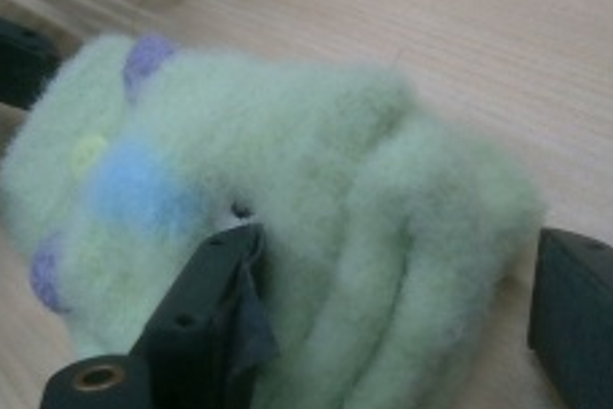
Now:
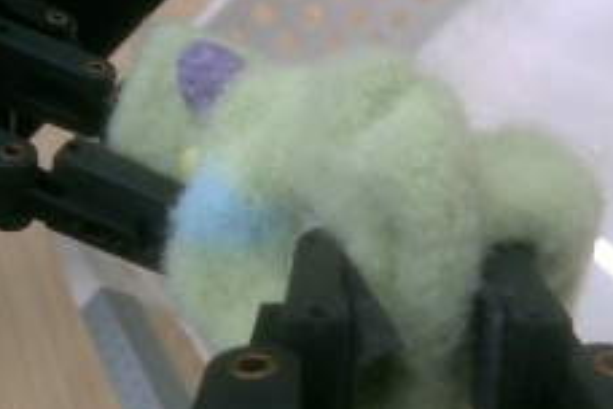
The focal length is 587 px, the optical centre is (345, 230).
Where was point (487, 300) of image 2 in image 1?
on the gripper
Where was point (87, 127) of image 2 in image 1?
moved
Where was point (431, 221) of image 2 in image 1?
moved
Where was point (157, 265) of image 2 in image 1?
moved
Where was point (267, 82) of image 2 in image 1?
moved
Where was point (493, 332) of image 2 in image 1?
on the gripper
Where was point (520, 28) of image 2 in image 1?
out of view
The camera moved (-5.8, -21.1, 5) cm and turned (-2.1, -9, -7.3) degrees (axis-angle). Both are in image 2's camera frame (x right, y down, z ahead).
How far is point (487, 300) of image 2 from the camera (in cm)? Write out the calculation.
In image 1: it moves with the camera, so can't triangulate
Depth ≈ 8.2 cm
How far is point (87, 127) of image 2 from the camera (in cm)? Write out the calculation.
In image 1: it moved, so can't triangulate
Depth ≈ 15.8 cm
